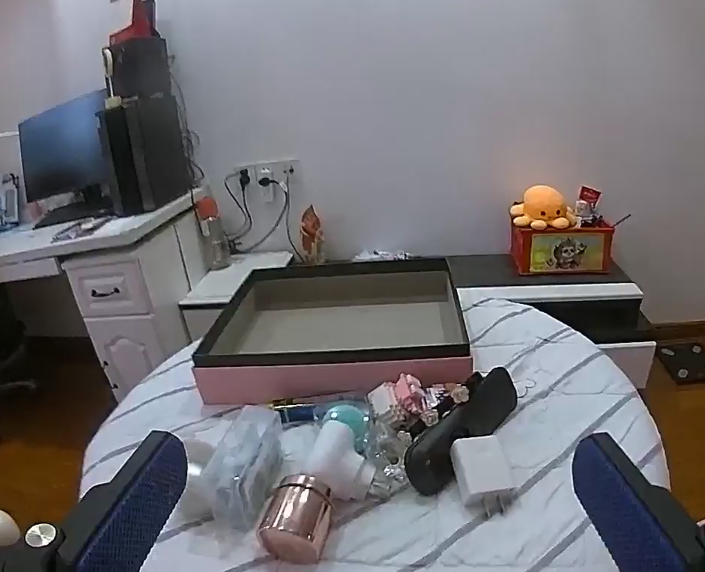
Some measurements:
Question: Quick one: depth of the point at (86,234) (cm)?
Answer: around 126.6 centimetres

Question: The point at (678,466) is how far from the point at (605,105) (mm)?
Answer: around 1219 millimetres

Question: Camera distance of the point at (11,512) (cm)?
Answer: around 111.3 centimetres

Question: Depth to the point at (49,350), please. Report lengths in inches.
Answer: around 84.1 inches

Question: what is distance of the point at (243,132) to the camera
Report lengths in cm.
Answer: around 158.6 centimetres

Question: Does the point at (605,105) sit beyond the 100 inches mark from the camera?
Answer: no

